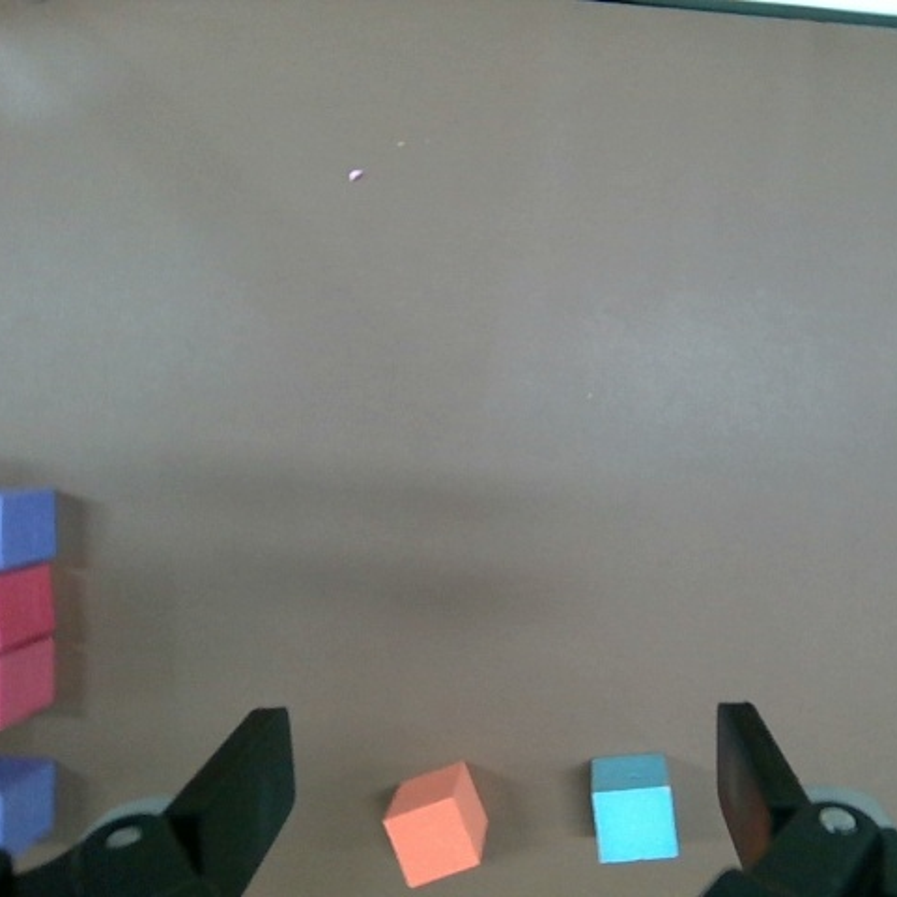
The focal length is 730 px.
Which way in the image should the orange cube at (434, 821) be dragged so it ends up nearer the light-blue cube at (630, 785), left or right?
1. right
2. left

1. right

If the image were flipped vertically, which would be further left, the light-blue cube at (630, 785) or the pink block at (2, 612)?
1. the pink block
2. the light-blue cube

1. the pink block

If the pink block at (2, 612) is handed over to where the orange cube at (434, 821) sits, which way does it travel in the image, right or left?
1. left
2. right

2. right

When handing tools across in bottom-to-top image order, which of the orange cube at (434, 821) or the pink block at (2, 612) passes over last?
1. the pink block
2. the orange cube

1. the pink block

